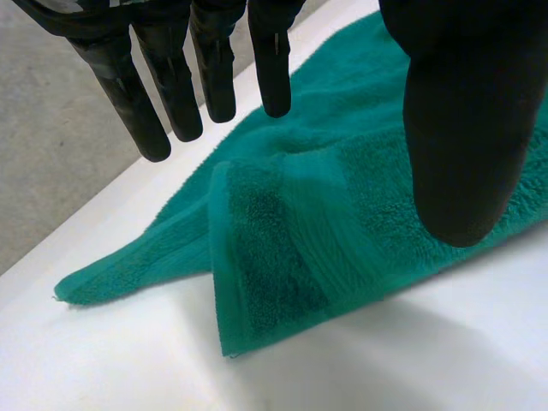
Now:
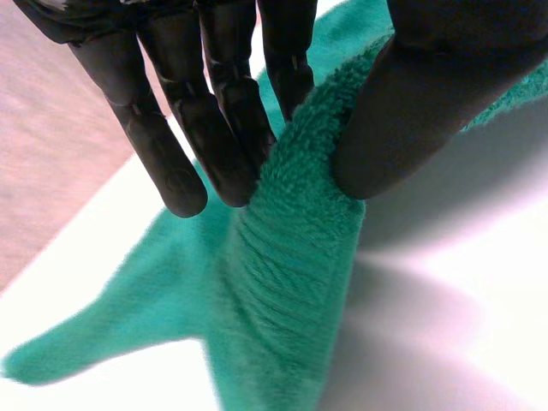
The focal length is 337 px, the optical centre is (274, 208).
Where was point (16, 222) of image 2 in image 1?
[71, 170]
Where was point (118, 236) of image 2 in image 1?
[163, 194]
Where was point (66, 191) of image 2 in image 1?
[115, 149]
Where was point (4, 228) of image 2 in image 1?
[60, 174]
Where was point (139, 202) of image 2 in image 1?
[184, 166]
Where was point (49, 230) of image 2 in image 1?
[97, 182]
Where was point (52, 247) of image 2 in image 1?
[99, 198]
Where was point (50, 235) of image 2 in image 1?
[97, 186]
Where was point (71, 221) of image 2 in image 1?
[116, 177]
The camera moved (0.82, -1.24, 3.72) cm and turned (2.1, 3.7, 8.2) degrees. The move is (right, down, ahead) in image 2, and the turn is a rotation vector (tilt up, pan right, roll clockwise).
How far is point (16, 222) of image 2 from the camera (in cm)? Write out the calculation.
Match in image 1: (71, 170)
Lens distortion: small
Without the rotation = (71, 170) rotated by (-2.1, -3.7, -8.2) degrees = (38, 213)
Shift in x = 38 − 16 = 22 px
Pixels from centre = 38 − 274 = -236 px
Depth = (focal length × move right − pixels from centre × move ahead) / shift = (337 × 0.82 − (-236) × 3.72) / 22 = (276.34 − (-877.92)) / 22 = 1154.26 / 22 = 52.5 cm
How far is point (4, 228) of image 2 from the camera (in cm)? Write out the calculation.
Match in image 1: (60, 174)
Lens distortion: small
Without the rotation = (60, 174) rotated by (-2.1, -3.7, -8.2) degrees = (27, 219)
Shift in x = 27 − 4 = 23 px
Pixels from centre = 27 − 274 = -247 px
Depth = (focal length × move right − pixels from centre × move ahead) / shift = (337 × 0.82 − (-247) × 3.72) / 23 = (276.34 − (-918.84)) / 23 = 1195.18 / 23 = 52.0 cm
